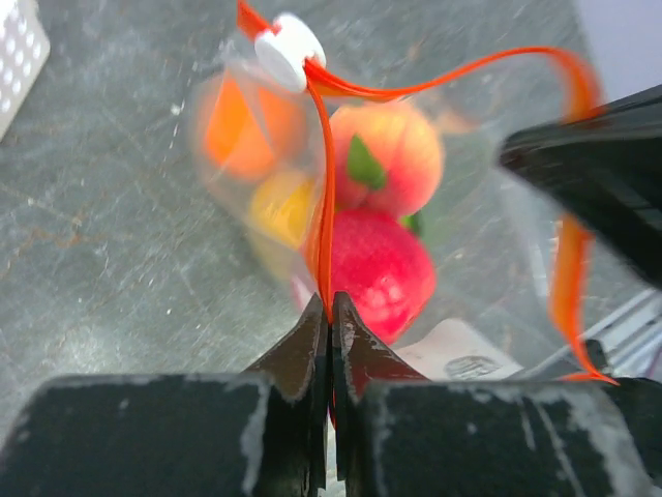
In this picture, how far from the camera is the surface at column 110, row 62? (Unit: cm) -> approximately 31.5 cm
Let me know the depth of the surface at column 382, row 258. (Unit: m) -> approximately 0.226 m
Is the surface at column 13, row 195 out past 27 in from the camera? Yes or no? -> no
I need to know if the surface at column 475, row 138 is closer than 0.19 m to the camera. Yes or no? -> no
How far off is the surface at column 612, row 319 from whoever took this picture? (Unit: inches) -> approximately 19.7 in
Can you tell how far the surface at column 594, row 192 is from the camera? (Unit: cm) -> approximately 14.7 cm
